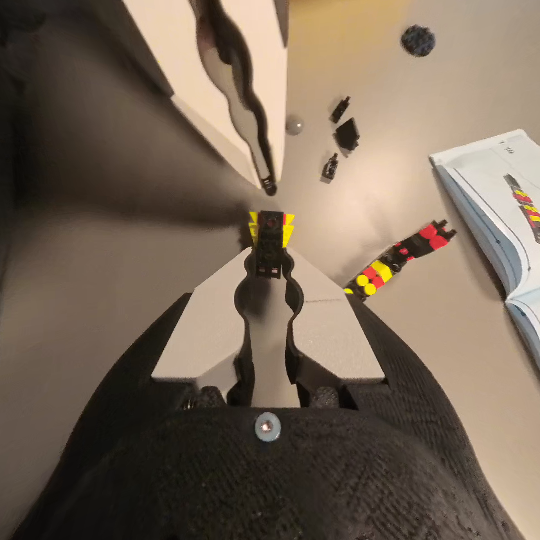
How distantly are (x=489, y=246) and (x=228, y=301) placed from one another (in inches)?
8.14

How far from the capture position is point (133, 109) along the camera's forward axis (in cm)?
18.2

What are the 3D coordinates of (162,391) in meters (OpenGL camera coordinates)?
(-0.029, -0.033, -0.061)

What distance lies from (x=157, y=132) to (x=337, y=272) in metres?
0.18

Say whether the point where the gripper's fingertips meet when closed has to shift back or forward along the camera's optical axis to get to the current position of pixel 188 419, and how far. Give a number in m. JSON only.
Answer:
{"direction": "back", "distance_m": 0.102}

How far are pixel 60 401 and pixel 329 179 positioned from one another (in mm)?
239

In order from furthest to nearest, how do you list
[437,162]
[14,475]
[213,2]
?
1. [437,162]
2. [14,475]
3. [213,2]

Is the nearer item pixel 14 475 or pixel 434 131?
pixel 14 475

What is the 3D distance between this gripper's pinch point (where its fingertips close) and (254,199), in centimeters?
4.8

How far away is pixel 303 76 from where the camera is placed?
0.20 meters

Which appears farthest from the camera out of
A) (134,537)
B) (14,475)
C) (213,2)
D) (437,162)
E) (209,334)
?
(437,162)

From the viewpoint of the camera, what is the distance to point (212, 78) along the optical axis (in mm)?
195

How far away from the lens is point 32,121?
0.17m

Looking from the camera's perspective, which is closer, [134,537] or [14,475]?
[134,537]

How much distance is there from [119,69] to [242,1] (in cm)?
14.7

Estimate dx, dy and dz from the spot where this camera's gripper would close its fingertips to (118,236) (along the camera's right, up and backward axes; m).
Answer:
(-0.108, 0.010, -0.008)

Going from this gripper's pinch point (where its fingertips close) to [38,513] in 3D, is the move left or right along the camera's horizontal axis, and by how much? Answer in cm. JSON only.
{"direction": "left", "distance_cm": 4.2}

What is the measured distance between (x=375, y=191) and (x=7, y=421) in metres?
0.29

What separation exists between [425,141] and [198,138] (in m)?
0.20

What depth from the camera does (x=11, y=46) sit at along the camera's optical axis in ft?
0.60

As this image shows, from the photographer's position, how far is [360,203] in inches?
7.22

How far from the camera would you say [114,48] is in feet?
0.63

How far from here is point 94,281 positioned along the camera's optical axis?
15.4 centimetres

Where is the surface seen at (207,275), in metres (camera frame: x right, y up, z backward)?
(-0.045, -0.004, -0.162)

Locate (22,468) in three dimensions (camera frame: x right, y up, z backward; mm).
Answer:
(-143, -115, -131)

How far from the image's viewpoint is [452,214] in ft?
0.62

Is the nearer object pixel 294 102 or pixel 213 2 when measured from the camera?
pixel 213 2
